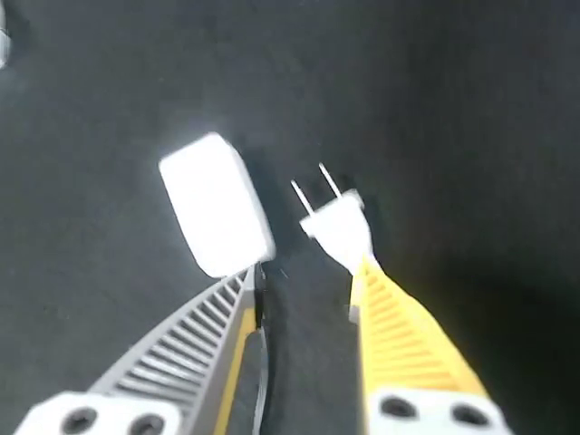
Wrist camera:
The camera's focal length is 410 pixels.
Question: closer to camera: pixel (57, 25) or the white socket block at pixel (218, 204)?
Answer: white socket block at pixel (218, 204)

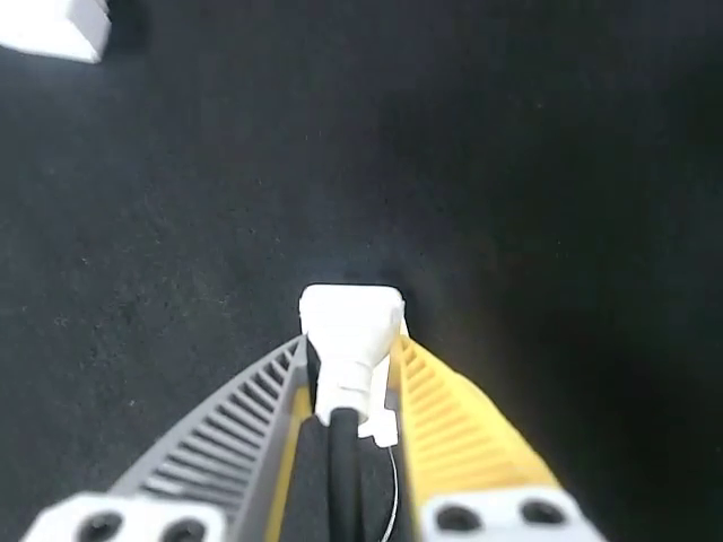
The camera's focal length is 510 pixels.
Question: closer to camera: the white plug at pixel (349, 326) or pixel (530, 504)?
Answer: pixel (530, 504)

